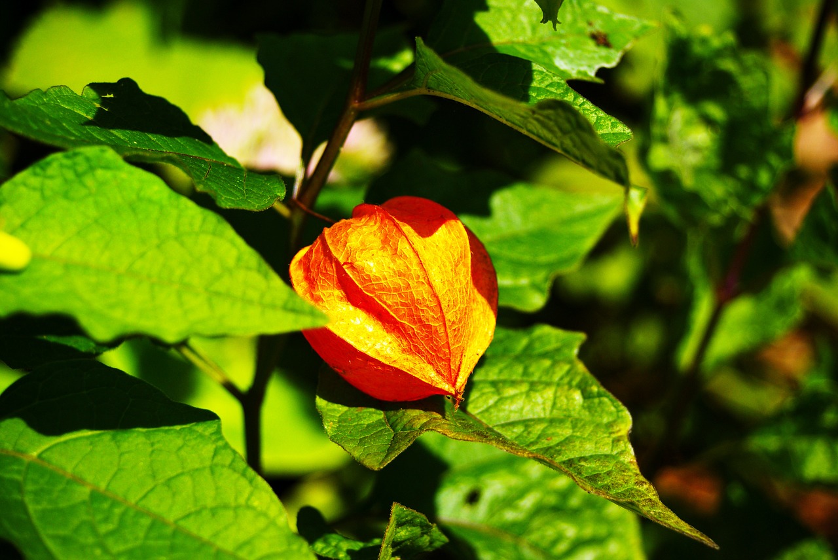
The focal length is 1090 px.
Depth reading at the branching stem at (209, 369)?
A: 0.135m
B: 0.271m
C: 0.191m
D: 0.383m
B
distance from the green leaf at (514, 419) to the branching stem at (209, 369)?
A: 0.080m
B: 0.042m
A
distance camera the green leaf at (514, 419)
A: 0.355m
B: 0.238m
B
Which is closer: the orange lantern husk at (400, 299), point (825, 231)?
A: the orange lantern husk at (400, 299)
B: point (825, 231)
A
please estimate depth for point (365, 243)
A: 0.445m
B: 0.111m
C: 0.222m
C
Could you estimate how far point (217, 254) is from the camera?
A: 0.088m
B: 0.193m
B
